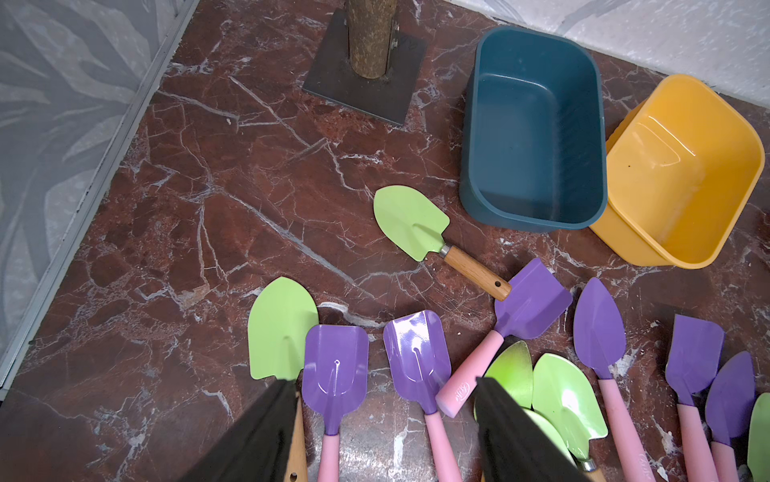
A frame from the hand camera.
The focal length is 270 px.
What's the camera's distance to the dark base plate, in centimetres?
37.6 cm
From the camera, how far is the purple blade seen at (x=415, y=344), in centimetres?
29.6 cm
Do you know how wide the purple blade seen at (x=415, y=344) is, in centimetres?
6.5 cm
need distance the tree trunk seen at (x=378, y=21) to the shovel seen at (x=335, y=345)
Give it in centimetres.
33.7 cm
